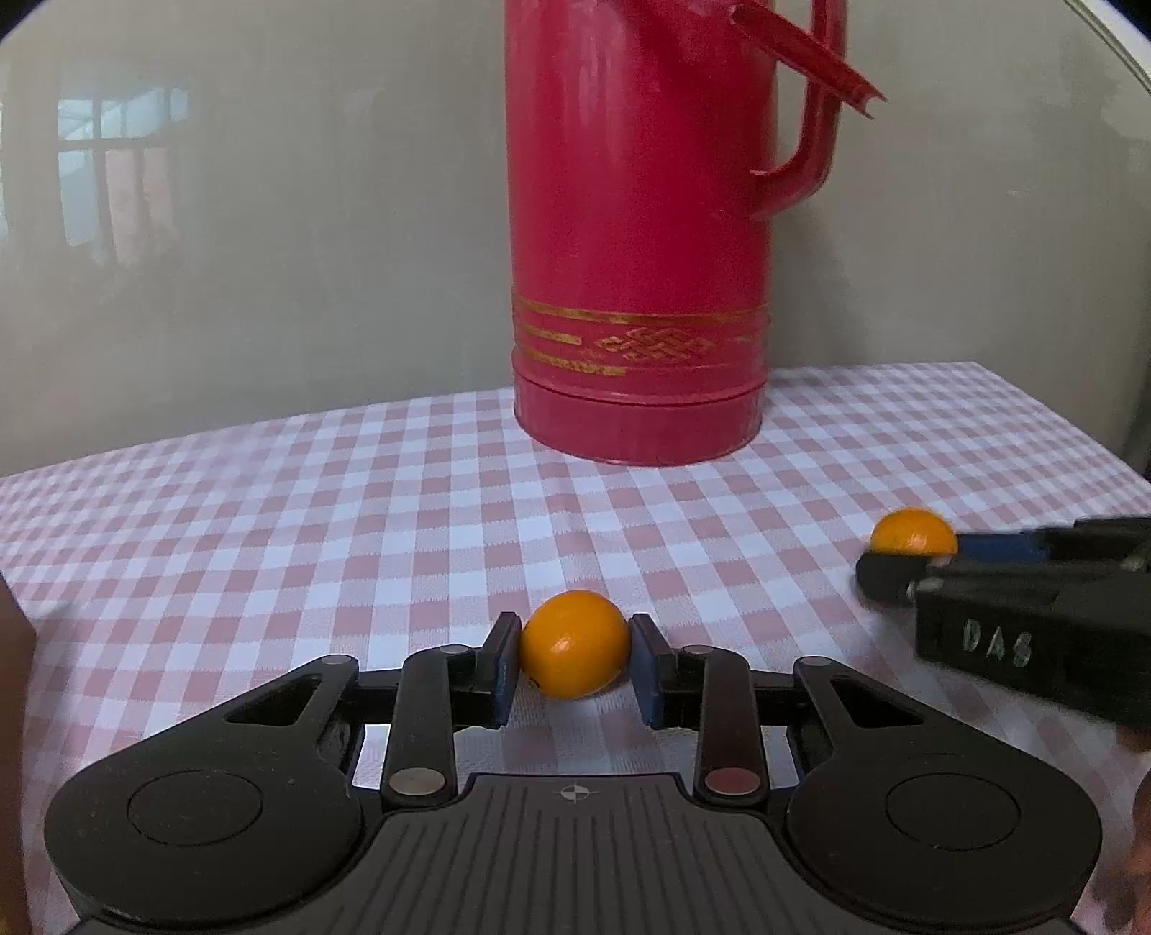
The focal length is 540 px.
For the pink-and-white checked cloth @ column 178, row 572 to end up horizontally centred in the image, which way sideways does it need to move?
right

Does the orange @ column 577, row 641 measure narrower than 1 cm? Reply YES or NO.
NO.

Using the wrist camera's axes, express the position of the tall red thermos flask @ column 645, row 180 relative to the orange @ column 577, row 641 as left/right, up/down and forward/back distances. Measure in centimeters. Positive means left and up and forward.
[-3.0, +17.5, +6.6]

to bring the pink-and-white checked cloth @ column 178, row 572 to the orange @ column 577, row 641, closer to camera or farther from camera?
closer

